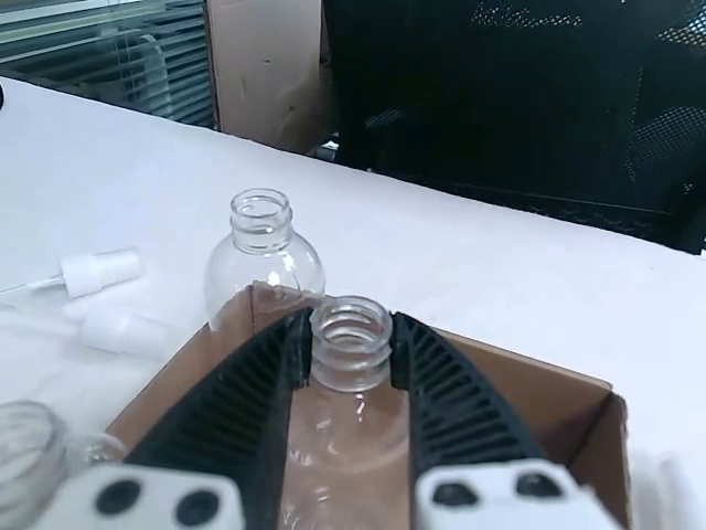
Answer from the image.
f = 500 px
Operator: What distance separates pixel (648, 136) from the camera? No need to be exact.
Robot: around 0.56 m
Operator: Based on this photo, what's the distance between pixel (537, 332) and pixel (435, 440)? No need to be exact.
Robot: around 0.30 m
Operator: From this vantage point, how far off is pixel (473, 459)? No need to be exact.
Robot: around 0.09 m
Operator: Distance of pixel (537, 332) from the lens? No need to be exact.
Robot: around 0.36 m
Operator: What's the camera's distance to pixel (449, 396)? No need to be exact.
Robot: around 0.10 m
